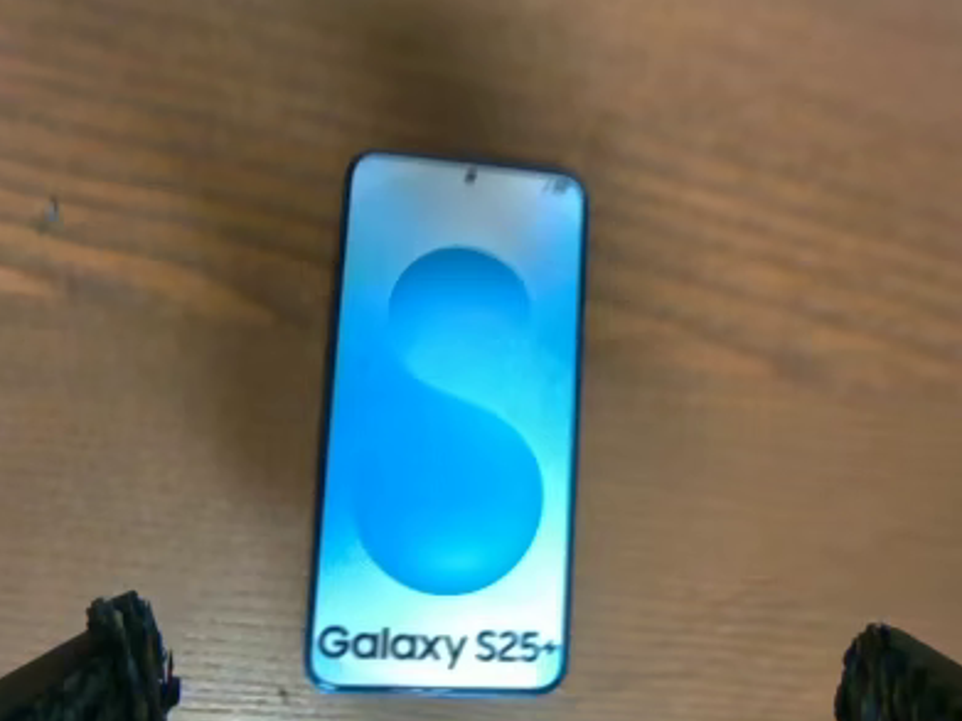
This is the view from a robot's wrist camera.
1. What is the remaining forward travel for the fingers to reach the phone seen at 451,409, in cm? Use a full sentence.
The gripper's remaining advance to be level with the phone seen at 451,409 is 13.7 cm.
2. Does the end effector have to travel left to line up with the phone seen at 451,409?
Yep
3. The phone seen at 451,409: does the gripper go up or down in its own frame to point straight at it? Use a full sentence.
In gripper coordinates, pointing straight at the phone seen at 451,409 requires the gripper to move down.
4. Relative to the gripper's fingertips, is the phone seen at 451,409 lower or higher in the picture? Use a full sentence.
The phone seen at 451,409 is higher in the picture.
